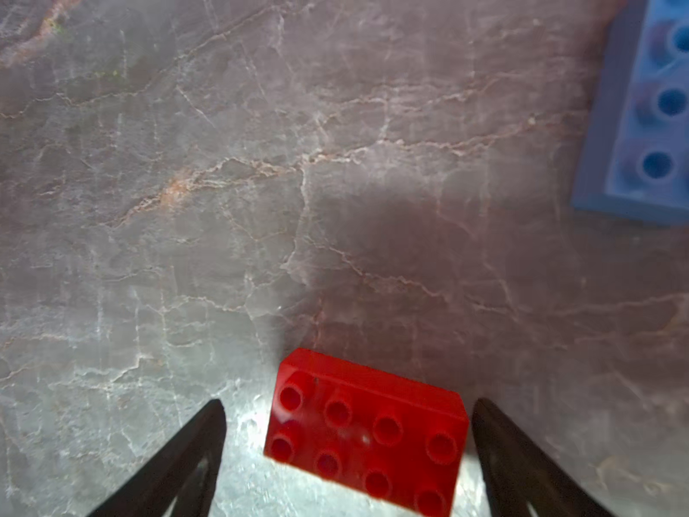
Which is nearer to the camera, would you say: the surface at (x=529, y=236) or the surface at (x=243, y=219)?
I'd say the surface at (x=529, y=236).
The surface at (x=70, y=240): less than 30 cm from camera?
yep
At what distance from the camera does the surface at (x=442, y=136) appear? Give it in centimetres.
I'd estimate 10.9 cm.
